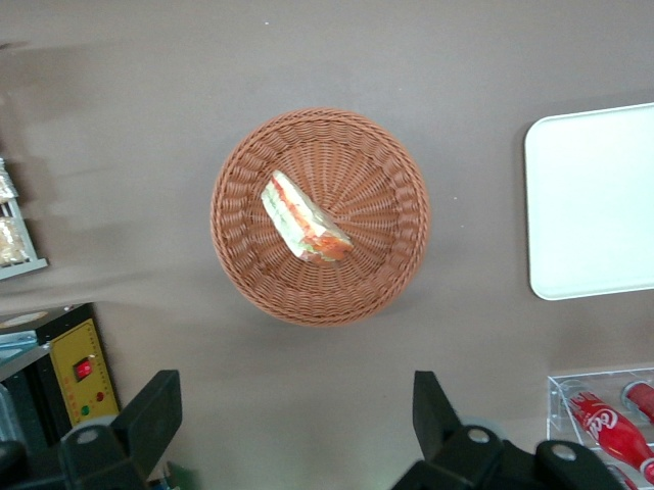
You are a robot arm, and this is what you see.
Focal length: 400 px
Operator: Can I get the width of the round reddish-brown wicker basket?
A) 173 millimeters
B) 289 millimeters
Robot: B
